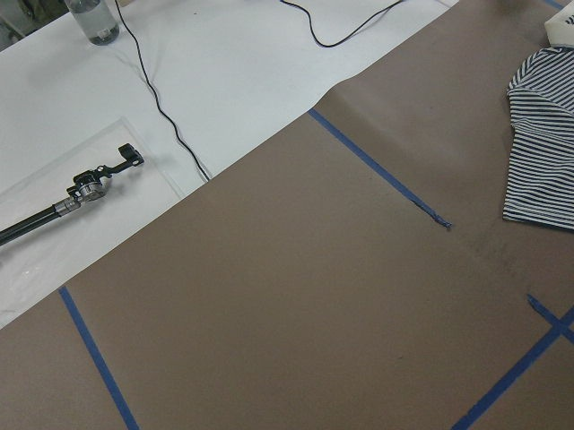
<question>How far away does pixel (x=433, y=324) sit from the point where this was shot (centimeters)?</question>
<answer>About 44.2 centimeters.</answer>
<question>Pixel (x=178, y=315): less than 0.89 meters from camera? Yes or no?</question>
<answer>Yes.</answer>
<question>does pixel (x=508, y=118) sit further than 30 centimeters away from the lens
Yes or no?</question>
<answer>Yes.</answer>
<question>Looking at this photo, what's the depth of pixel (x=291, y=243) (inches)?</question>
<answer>About 20.0 inches.</answer>
